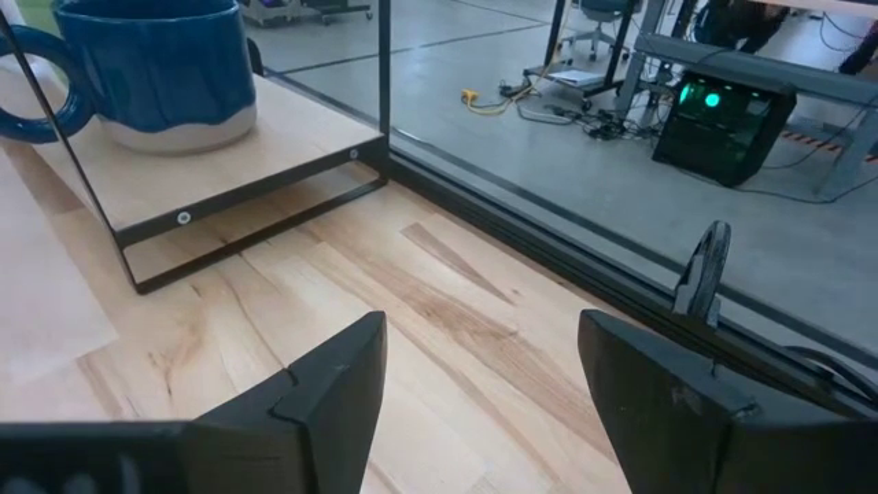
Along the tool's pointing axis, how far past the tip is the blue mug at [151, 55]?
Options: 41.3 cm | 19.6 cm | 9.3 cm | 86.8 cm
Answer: 19.6 cm
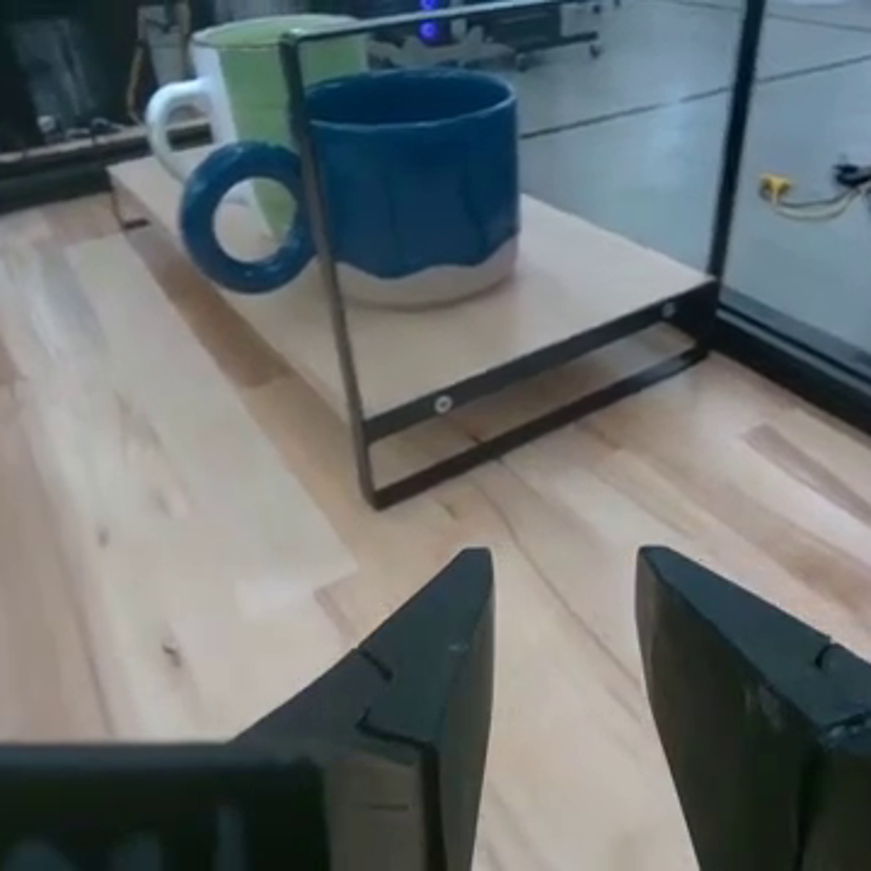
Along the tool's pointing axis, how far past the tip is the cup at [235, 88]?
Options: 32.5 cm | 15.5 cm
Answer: 32.5 cm
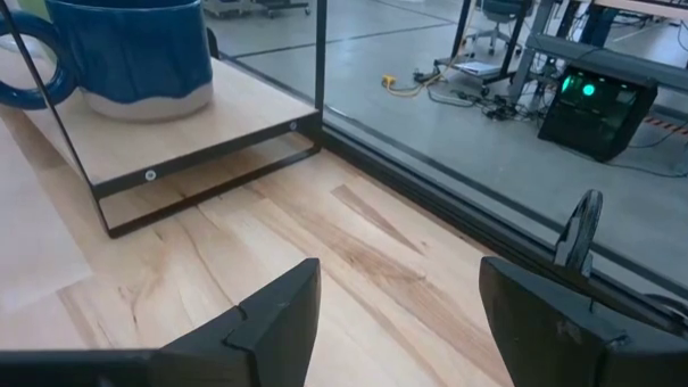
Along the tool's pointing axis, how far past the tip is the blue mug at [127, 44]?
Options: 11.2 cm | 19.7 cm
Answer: 19.7 cm
